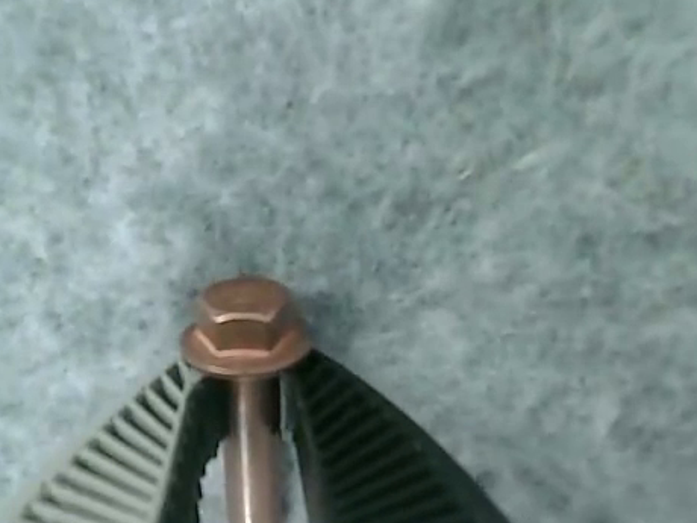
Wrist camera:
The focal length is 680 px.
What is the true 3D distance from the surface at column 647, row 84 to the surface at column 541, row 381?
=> ~5.1 cm
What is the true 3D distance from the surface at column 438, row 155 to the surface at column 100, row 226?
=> ~5.5 cm
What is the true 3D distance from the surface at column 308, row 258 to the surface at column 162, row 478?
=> ~4.2 cm
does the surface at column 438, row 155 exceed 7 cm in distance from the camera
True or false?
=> True
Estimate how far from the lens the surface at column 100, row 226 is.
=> ~10.9 cm
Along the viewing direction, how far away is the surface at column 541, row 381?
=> ~12.1 cm
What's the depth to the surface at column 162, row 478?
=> ~8.8 cm
